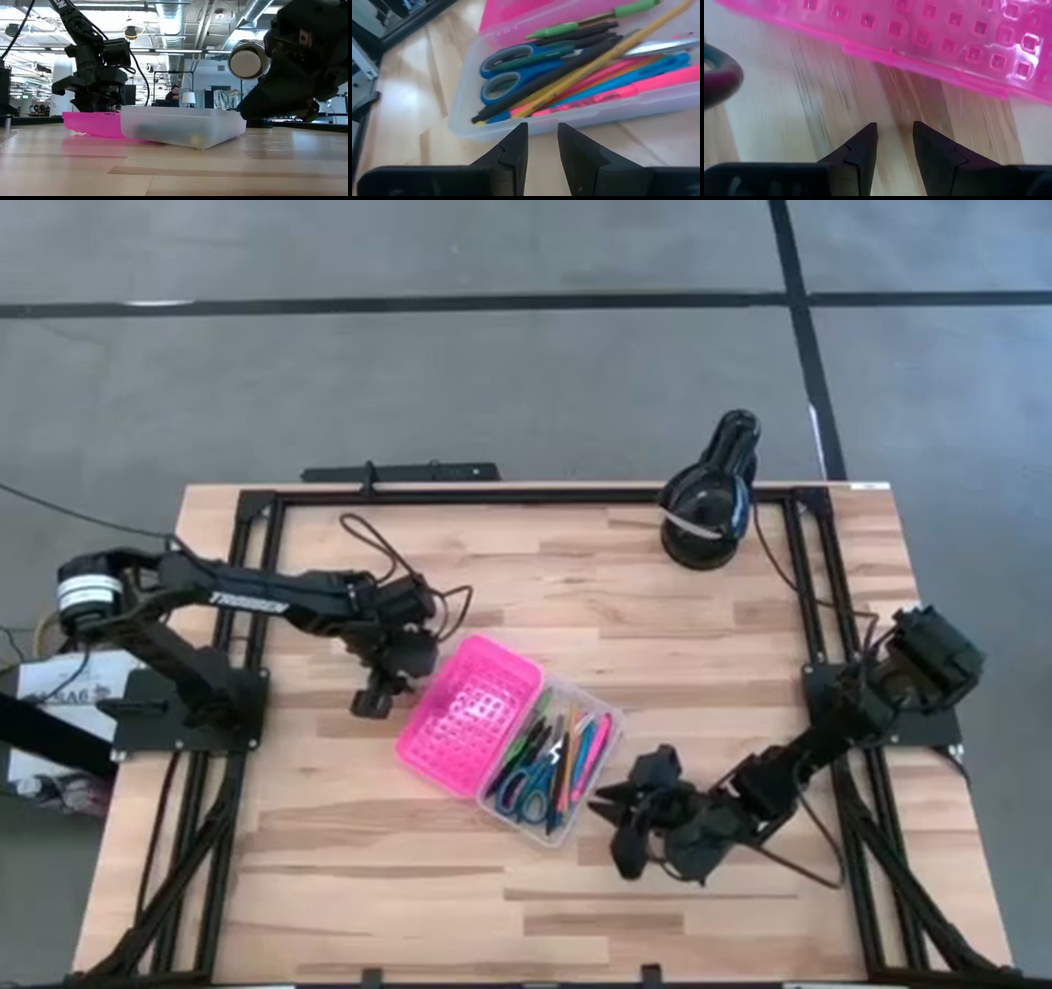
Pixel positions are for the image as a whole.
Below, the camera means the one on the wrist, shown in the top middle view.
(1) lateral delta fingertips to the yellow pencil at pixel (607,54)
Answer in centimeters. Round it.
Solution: 6 to the right
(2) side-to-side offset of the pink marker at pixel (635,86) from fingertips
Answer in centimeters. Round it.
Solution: 7 to the right
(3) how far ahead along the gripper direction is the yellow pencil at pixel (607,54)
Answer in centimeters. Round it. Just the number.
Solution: 5
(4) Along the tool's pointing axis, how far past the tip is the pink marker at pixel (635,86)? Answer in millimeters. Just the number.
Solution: 26
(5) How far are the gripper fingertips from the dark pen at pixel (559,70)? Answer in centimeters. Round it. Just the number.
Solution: 6
